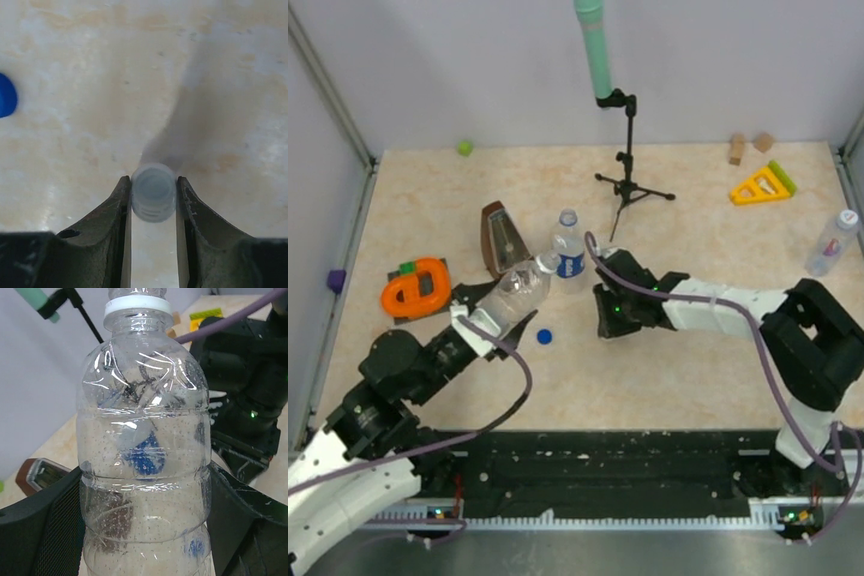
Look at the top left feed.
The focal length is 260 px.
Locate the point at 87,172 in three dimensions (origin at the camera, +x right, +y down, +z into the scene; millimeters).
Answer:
(-38, 19, 182)

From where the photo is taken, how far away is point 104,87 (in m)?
0.159

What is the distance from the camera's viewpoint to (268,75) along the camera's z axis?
130mm

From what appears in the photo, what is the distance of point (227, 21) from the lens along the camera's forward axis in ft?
0.418

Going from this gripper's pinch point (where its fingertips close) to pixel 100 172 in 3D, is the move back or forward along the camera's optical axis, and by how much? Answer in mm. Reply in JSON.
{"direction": "forward", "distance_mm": 31}

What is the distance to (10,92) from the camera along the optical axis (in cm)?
17.2

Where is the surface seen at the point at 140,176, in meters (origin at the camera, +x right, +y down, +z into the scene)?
(-0.001, 0.018, 0.143)

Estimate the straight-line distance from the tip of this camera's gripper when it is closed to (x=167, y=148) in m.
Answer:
0.022

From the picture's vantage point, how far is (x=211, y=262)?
0.047 meters

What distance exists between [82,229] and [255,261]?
55 millimetres

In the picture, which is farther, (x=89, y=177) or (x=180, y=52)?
(x=89, y=177)

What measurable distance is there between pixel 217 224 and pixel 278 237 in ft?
0.361

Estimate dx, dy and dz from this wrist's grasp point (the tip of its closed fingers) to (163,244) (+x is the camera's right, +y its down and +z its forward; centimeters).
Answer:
(0.6, 5.0, 3.6)

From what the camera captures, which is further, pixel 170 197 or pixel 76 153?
pixel 76 153

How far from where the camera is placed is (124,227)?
8.9cm

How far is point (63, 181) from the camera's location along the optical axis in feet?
0.627

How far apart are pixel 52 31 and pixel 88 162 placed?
8.3 cm

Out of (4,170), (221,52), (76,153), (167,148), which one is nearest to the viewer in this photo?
(221,52)

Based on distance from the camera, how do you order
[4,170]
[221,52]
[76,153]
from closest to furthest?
[221,52]
[76,153]
[4,170]

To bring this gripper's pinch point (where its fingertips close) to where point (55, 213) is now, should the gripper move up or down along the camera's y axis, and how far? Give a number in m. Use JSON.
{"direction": "down", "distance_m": 0.032}

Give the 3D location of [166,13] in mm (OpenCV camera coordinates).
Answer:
(12, -68, 135)

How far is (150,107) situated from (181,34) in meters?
0.044

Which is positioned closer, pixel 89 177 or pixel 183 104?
pixel 183 104

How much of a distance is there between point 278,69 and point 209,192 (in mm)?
81

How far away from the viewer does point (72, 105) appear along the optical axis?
16.9 centimetres

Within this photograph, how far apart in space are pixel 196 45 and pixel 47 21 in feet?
0.290

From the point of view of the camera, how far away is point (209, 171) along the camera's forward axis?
0.156 meters
